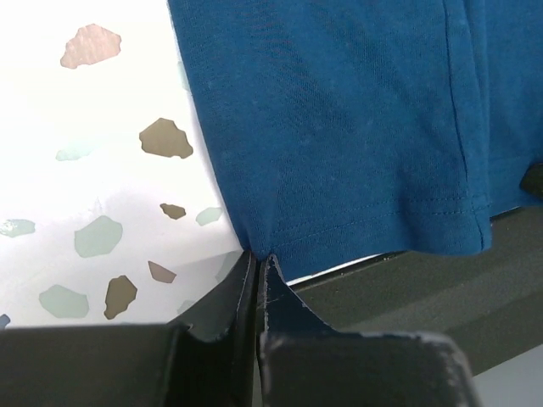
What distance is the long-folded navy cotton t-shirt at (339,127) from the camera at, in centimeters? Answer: around 14 cm
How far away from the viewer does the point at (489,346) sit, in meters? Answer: around 0.22 m
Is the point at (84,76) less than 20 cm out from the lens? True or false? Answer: true
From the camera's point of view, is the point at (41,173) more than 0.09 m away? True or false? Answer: true
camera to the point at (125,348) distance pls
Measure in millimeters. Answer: around 32 mm
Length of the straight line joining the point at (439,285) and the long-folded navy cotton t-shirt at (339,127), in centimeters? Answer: around 11 cm
